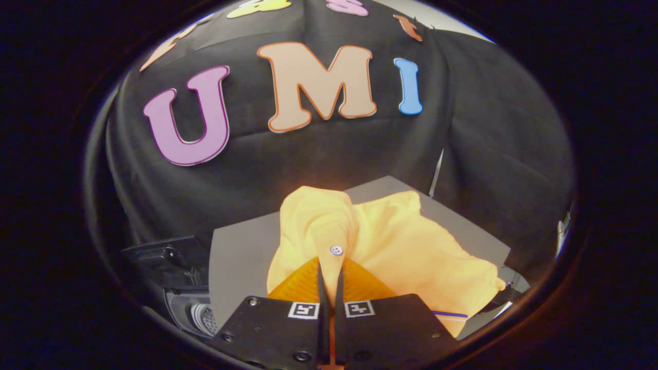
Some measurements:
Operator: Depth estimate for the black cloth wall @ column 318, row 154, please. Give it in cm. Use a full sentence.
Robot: The distance from the camera to the black cloth wall @ column 318, row 154 is 50.2cm.
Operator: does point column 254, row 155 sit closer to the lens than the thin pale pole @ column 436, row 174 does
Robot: yes
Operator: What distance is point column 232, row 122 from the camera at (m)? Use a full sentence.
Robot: Point column 232, row 122 has a depth from the camera of 0.348m.
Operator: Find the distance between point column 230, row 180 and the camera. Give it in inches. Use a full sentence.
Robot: Measured from the camera, point column 230, row 180 is 17.6in away.
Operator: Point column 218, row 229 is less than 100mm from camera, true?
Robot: no
